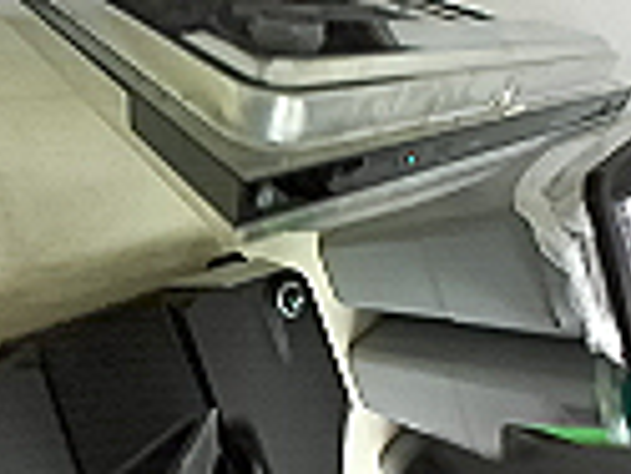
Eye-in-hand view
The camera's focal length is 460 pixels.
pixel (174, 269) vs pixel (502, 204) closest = pixel (502, 204)
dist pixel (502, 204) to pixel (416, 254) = 20.7 centimeters
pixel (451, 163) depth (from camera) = 39.4 centimeters
